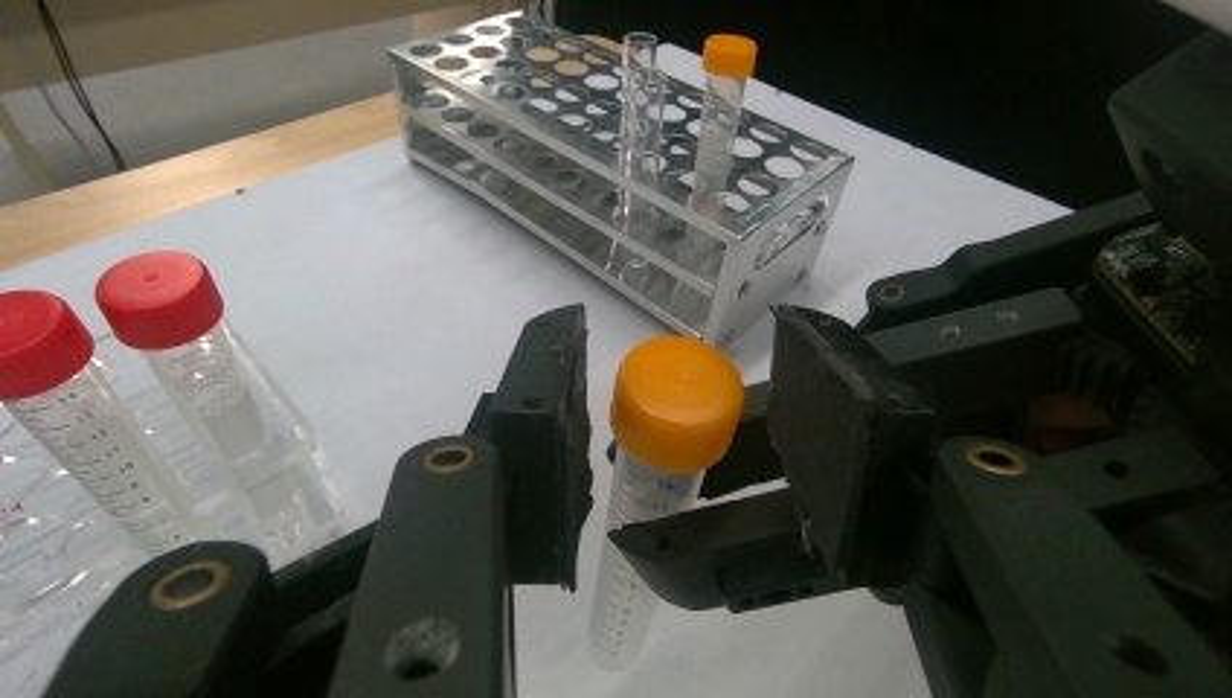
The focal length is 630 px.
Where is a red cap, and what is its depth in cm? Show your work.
Position in the image: (155, 292)
Edge pixels: (138, 257), (182, 345)
Size in pixels = √((182 - 138)² + (345 - 257)²) = 98 px
Actual size ≈ 2.1 cm
Depth = focal length · actual size / size in pixels = 630 · 2.1 / 98 = 13.5 cm
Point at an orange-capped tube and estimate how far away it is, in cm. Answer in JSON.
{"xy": [678, 399], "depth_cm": 9.5}
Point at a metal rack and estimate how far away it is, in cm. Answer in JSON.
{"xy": [507, 82], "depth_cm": 33.4}
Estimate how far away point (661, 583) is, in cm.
11.5
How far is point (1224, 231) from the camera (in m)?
0.097
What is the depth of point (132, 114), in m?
1.765
